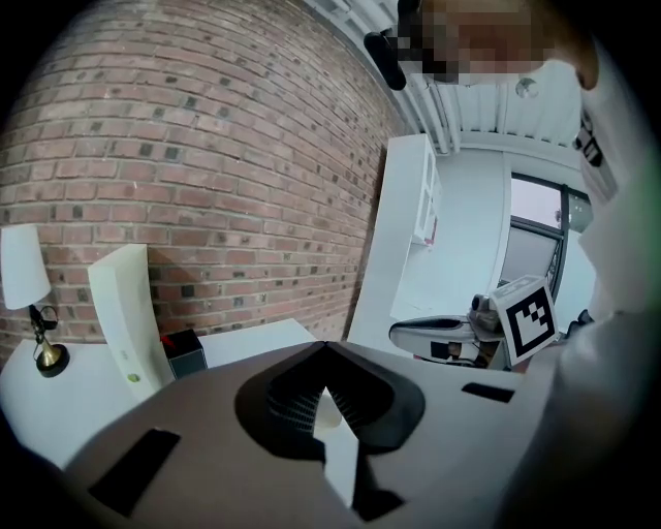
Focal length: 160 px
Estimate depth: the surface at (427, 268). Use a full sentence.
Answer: The surface at (427, 268) appears at a camera distance of 1.59 m.
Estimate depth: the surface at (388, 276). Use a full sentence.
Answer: The surface at (388, 276) appears at a camera distance of 0.92 m.
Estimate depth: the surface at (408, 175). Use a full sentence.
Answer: The surface at (408, 175) appears at a camera distance of 0.82 m.
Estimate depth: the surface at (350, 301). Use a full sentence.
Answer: The surface at (350, 301) appears at a camera distance of 1.13 m.
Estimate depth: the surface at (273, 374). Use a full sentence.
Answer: The surface at (273, 374) appears at a camera distance of 0.06 m.
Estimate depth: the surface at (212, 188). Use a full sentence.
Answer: The surface at (212, 188) appears at a camera distance of 0.38 m.
